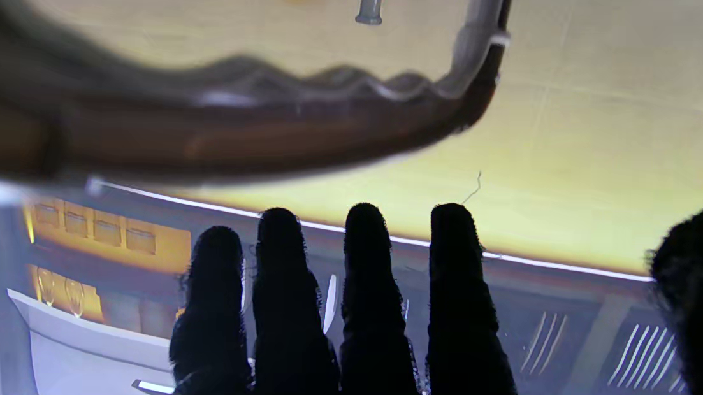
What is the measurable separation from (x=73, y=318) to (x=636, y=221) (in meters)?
0.653

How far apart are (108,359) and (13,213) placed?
0.215 m

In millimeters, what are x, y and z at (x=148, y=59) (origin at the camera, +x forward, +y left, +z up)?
(349, 208, 141)

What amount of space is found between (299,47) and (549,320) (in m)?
0.386

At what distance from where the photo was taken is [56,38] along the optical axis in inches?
13.71

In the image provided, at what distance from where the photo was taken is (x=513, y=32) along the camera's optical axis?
11.98 inches

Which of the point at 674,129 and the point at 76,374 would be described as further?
the point at 76,374

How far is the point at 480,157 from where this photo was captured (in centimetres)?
33.5

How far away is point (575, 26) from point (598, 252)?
0.220 meters

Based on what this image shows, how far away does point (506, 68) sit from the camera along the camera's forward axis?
31.2 cm

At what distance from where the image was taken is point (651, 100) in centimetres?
30.8

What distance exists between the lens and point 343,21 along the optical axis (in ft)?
1.055

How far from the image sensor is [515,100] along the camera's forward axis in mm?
319

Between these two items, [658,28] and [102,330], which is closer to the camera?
[658,28]

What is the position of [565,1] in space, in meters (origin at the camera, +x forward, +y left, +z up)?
(0.295, -0.179, 0.164)

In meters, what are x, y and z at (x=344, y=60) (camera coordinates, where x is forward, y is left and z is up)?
(0.329, 0.007, 0.129)

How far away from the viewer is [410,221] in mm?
361

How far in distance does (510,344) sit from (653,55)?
0.308m

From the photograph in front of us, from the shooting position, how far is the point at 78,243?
0.402 m

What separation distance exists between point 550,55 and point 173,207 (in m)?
0.400

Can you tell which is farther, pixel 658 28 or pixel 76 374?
pixel 76 374
